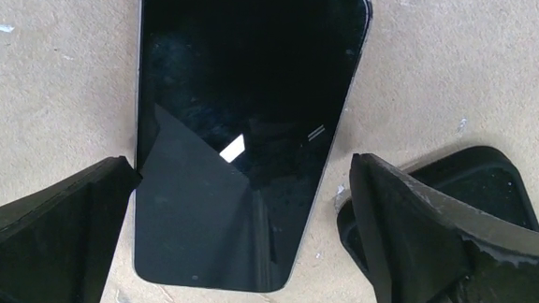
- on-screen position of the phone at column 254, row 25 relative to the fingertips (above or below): above
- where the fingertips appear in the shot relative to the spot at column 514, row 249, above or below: above
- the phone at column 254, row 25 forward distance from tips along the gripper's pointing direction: 0.7 inches
